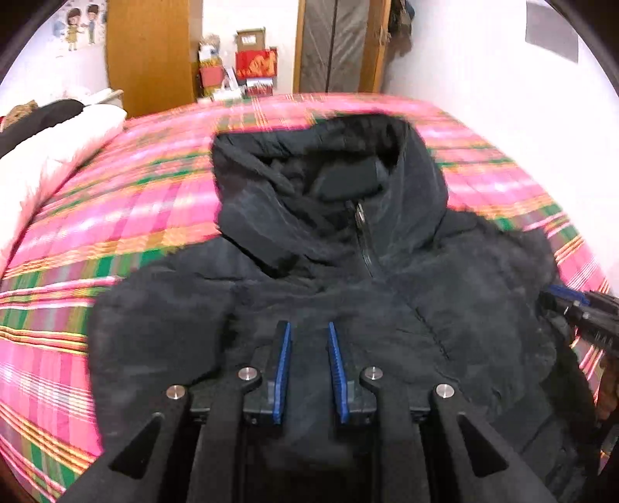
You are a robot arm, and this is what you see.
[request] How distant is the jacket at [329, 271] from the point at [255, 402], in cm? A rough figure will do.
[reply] about 14 centimeters
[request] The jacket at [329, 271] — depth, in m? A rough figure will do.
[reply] about 0.19 meters
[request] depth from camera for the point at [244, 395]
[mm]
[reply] about 67 millimeters
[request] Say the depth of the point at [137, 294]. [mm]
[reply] about 135 millimeters
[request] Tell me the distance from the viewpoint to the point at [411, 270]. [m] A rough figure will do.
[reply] about 0.19 meters
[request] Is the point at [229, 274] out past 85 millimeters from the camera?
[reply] yes
